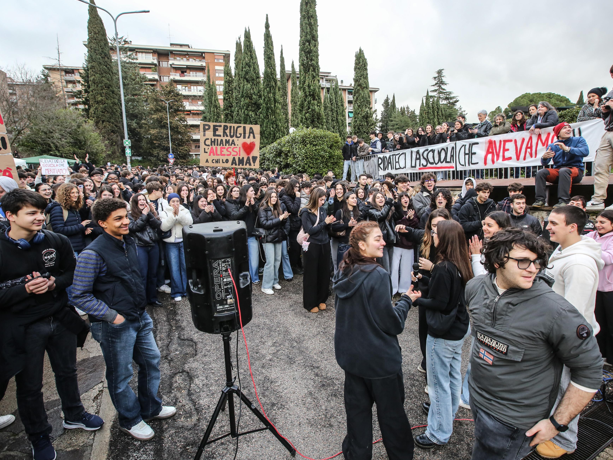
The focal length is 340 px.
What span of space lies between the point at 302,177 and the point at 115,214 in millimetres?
8236

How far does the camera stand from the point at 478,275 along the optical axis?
2.76 m

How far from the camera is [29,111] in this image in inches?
870

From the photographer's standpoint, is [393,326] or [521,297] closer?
[521,297]

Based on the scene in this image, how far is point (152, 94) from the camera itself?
41.6m

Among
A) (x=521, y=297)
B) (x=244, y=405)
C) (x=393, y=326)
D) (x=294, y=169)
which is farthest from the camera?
(x=294, y=169)

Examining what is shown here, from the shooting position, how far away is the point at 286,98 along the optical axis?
42.8 meters

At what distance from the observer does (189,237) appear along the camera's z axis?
100 inches

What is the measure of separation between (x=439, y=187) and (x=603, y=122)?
3670 millimetres

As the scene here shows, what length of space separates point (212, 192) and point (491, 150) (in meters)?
6.65

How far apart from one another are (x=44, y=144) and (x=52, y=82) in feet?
30.0

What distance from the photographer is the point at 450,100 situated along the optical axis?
183 feet

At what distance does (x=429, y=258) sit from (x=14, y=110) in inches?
1075

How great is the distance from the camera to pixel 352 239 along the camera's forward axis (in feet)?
8.42

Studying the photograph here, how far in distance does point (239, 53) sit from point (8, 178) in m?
40.3

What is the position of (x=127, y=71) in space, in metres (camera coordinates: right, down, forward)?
(-22.30, -19.83, 42.42)

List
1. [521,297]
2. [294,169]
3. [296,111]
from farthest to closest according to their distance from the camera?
1. [296,111]
2. [294,169]
3. [521,297]

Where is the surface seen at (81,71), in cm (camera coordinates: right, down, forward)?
(-2719, -1914, 4127)

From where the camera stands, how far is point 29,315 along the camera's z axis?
2850 millimetres

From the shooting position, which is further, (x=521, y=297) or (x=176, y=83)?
(x=176, y=83)

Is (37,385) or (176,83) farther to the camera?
(176,83)

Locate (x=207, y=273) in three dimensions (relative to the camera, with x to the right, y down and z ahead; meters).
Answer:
(-0.75, 0.33, 2.56)

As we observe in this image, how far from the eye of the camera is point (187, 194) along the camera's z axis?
24.5 ft
